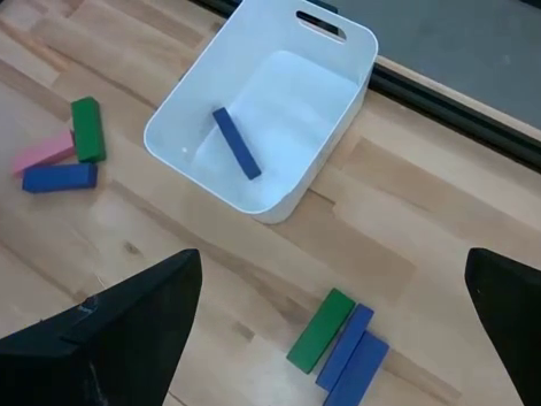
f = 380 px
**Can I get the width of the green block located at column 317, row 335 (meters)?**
0.024 meters

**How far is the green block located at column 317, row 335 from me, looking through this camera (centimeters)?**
32.6 centimeters

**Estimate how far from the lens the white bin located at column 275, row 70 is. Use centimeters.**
41.3 centimeters

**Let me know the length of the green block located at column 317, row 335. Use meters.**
0.073 meters

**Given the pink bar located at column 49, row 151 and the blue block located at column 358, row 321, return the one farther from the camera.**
The pink bar

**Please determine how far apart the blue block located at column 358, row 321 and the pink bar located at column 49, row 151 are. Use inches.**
14.5 inches

